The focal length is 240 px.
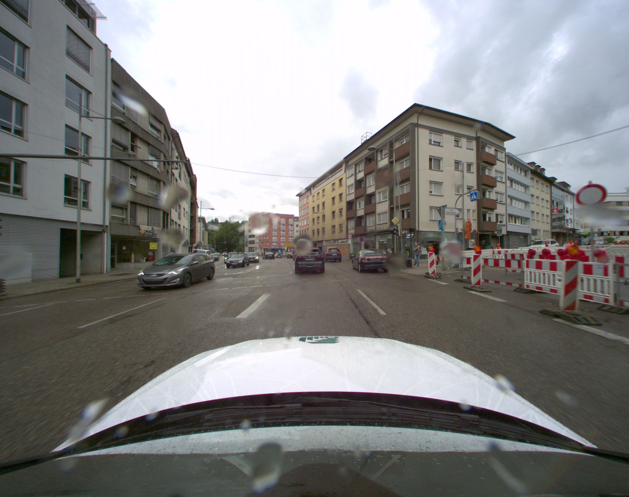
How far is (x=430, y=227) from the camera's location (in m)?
27.5

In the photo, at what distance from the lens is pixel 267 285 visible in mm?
10291

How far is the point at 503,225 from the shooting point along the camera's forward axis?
27397 millimetres

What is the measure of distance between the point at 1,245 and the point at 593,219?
411 ft

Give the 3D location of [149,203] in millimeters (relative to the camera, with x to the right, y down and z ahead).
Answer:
(-15178, -4047, 22245)

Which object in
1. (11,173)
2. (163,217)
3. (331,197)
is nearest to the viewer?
(11,173)

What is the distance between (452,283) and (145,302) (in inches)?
419

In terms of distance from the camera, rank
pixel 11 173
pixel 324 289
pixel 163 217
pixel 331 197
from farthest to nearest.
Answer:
pixel 331 197
pixel 163 217
pixel 11 173
pixel 324 289

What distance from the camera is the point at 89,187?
53.4 ft

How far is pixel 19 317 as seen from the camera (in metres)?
6.01

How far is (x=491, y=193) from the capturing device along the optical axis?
31780 millimetres

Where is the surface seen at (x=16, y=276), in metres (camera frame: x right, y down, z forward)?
(-14.49, 1.33, 11.87)

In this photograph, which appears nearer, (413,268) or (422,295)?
(422,295)

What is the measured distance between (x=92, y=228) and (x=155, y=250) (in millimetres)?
11354

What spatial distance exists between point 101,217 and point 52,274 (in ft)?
15.5

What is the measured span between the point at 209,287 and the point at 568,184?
80736 millimetres

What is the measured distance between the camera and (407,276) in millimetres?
11988

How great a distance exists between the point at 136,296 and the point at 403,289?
30.8 feet

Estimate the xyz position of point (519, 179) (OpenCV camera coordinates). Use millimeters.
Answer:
(30721, -10291, 35949)

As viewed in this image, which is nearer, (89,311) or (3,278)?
(89,311)

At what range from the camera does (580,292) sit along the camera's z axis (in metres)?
5.92

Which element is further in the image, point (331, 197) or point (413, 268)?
point (331, 197)

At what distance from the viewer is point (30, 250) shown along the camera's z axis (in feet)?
42.6
